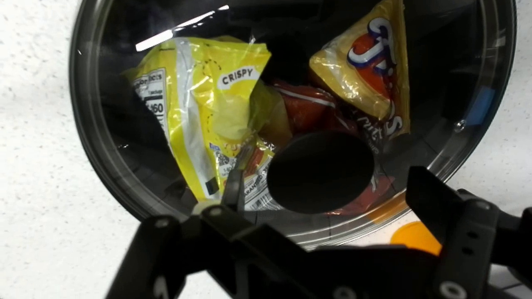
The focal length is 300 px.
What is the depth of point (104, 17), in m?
0.172
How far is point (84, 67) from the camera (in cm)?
17.8
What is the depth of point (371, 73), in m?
0.206
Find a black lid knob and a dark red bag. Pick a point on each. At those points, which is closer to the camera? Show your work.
Black lid knob: at (319, 172), depth ≈ 17.0 cm
Dark red bag: at (308, 108), depth ≈ 20.7 cm
Depths: 17.0 < 20.7
Closer: black lid knob
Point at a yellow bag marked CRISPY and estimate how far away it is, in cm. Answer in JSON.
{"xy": [233, 99], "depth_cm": 17.9}
